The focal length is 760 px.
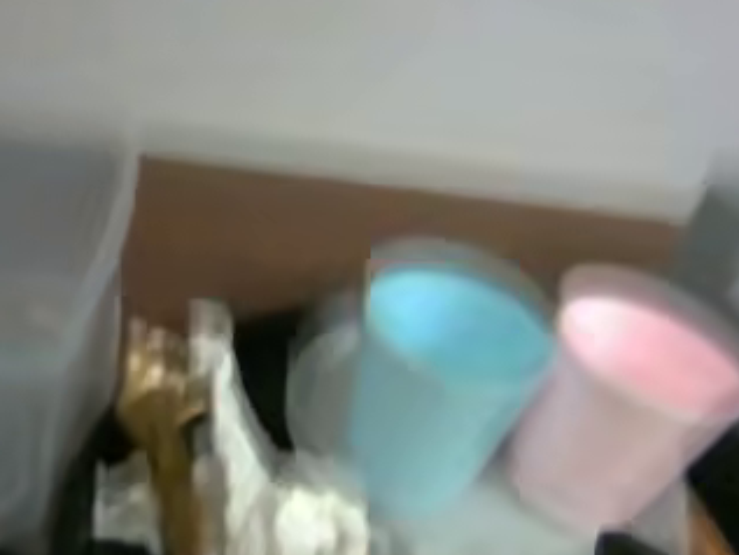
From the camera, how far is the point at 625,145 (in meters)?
0.686

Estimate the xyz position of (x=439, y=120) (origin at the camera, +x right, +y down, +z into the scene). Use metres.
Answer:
(0.052, -0.127, 0.639)

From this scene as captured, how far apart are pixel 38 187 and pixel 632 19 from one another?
1.536ft

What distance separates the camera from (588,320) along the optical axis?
0.338 metres

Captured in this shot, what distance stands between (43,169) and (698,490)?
1.218 feet

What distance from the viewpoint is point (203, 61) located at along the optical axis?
0.573 meters

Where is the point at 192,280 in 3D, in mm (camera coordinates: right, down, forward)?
(-109, 2, 452)

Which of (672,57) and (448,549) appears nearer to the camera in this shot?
(448,549)

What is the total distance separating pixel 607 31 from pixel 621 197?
149 millimetres

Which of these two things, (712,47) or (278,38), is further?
(712,47)

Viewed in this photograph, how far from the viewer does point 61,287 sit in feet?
1.310

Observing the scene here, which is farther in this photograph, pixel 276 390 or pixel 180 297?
pixel 180 297

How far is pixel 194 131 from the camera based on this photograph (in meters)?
0.600

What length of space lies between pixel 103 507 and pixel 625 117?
55.0 cm

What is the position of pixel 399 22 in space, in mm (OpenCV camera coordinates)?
(19, -192, 591)

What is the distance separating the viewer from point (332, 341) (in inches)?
16.34

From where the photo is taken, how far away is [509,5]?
60.2 cm

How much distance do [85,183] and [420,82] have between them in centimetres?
31.4

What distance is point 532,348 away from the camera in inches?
13.35

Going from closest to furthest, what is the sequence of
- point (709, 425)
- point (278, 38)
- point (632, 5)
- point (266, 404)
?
point (709, 425), point (266, 404), point (278, 38), point (632, 5)

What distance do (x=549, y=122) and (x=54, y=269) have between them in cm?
42.5

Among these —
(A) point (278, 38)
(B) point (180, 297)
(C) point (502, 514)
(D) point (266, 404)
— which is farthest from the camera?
(A) point (278, 38)

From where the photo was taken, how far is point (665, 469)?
32.2cm
